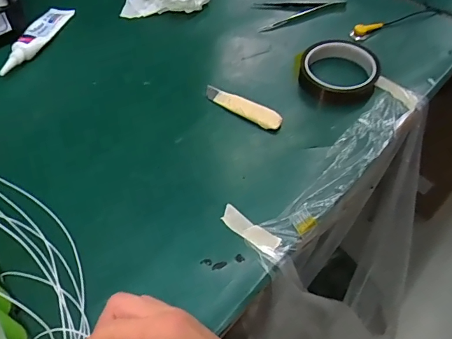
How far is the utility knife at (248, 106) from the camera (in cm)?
47.8
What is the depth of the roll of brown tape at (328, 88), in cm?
49.7
